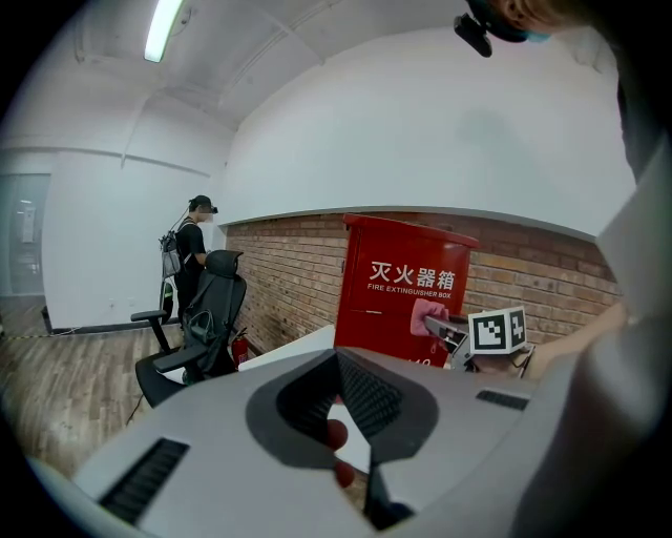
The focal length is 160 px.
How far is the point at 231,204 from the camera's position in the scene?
165.1 cm

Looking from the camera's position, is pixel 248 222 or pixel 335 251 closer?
pixel 335 251

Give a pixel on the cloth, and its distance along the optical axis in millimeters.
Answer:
(421, 315), 325 millimeters

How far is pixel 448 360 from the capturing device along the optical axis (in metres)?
0.592

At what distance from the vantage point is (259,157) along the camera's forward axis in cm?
131.1

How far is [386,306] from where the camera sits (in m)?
0.361

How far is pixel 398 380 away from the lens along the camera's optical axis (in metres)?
0.064

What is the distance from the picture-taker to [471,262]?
0.568 meters

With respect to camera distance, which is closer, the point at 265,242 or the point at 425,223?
the point at 425,223

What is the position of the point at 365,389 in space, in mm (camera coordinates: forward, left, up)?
(75, -18, -67)

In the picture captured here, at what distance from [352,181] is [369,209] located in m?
0.175

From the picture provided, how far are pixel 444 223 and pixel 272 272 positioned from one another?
50.96 inches

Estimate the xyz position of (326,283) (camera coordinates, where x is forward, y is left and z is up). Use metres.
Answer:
(1.010, 0.049, -0.092)

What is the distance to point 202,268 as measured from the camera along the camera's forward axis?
997 millimetres

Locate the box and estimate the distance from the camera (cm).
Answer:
(405, 283), 35.4 cm

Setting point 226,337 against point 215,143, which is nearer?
point 226,337

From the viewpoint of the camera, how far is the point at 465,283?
345mm

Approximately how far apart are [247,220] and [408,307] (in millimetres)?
1605

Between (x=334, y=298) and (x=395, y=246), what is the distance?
680mm
